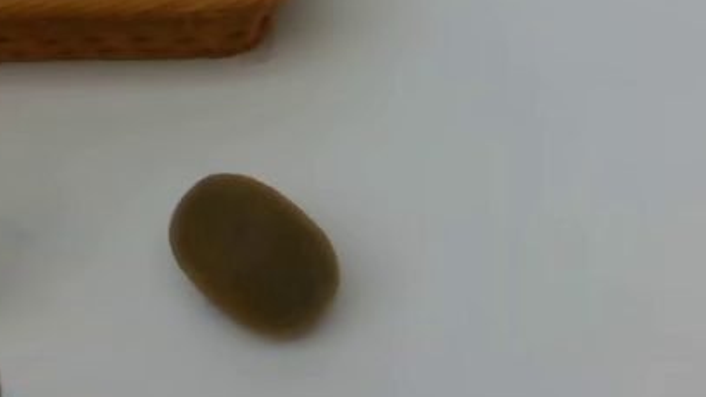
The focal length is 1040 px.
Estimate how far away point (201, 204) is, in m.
0.45
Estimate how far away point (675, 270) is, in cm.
45.2
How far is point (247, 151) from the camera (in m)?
0.52
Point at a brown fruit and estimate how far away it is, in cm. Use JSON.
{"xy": [252, 252], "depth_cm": 42.5}
